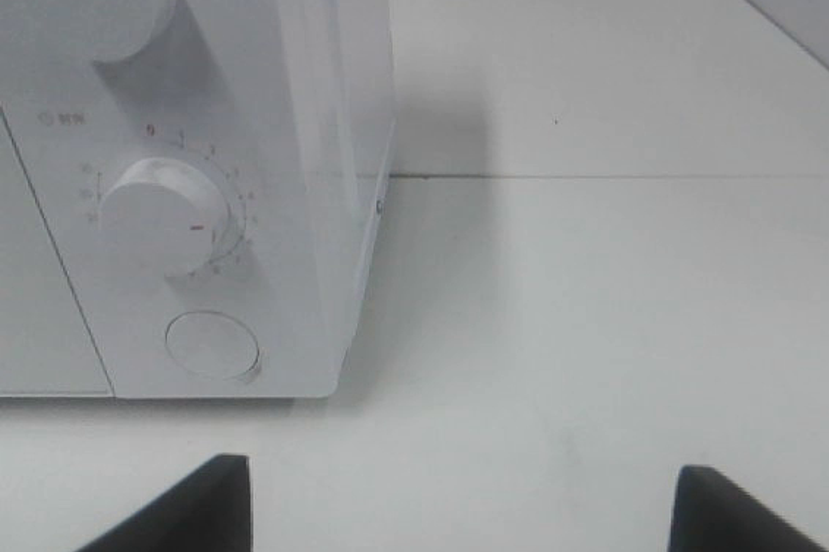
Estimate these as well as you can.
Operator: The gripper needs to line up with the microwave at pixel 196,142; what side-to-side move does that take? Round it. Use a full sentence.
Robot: To be in line with the microwave at pixel 196,142, the fingertips should slide 9 cm to the left.
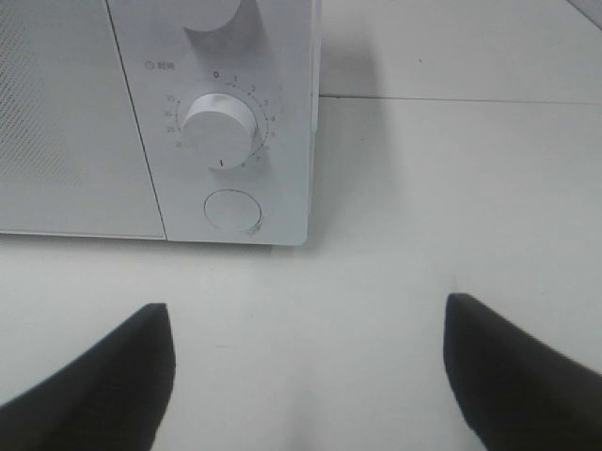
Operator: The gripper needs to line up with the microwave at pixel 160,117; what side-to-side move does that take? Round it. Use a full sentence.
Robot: To be in line with the microwave at pixel 160,117, the fingertips should slide 7 cm to the left.
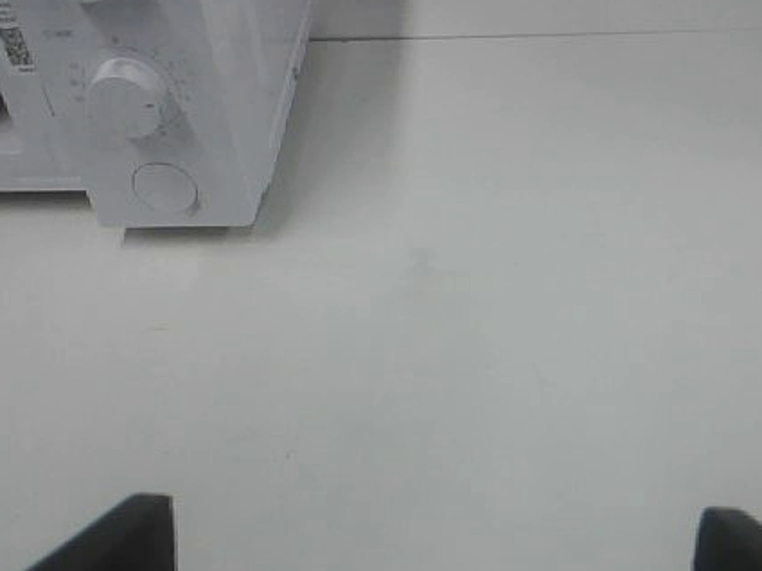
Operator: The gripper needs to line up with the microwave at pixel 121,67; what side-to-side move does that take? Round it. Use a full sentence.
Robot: To be in line with the microwave at pixel 121,67, the fingertips should slide 15 cm to the left.
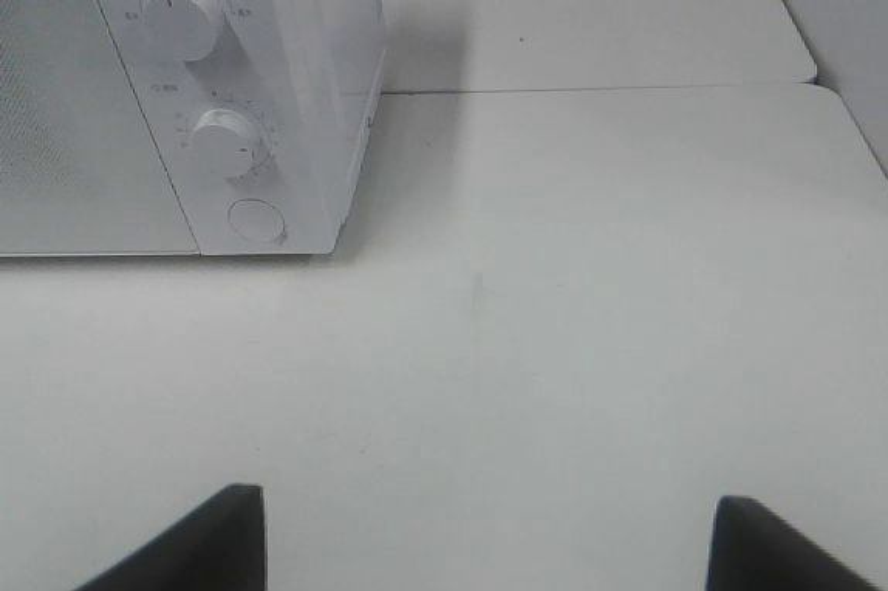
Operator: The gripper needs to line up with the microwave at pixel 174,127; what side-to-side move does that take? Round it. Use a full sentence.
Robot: To be in line with the microwave at pixel 174,127, the fingertips should slide 18 cm to the left.
